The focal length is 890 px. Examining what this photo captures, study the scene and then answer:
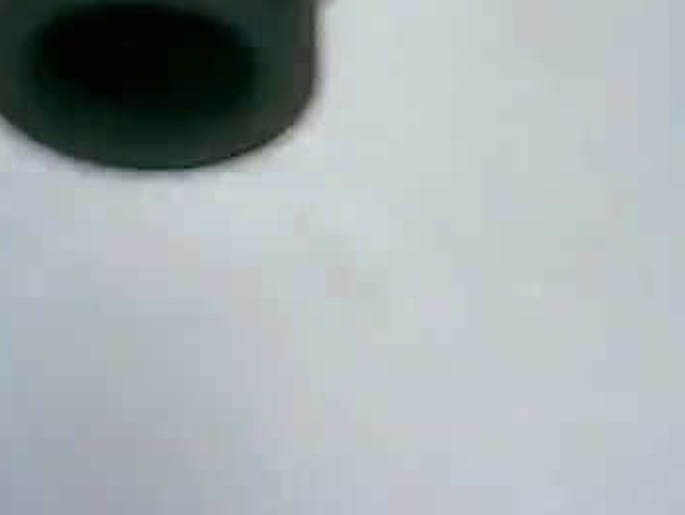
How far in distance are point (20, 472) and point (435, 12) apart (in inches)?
5.41

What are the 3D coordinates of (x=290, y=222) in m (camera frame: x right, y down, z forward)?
(-0.011, -0.007, 0.182)

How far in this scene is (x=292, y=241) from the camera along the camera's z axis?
0.184 m

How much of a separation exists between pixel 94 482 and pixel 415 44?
0.404ft

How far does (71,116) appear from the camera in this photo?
2.89 inches

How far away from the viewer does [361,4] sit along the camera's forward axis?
0.164 m

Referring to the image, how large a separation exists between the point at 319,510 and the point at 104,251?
0.082 metres

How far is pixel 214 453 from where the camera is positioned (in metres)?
0.206

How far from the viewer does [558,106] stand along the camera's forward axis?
0.570 ft

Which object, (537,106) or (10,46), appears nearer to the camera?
(10,46)

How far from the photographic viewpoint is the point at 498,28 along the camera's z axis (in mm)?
166

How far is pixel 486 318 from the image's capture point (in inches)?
7.65

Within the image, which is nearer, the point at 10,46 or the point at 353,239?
the point at 10,46

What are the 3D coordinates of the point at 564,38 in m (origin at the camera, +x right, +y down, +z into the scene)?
(0.042, -0.041, 0.168)

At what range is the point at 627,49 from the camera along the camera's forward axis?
0.170 m

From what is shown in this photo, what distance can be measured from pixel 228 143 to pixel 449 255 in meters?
0.116

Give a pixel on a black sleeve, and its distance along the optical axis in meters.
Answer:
(145,59), 0.076 meters
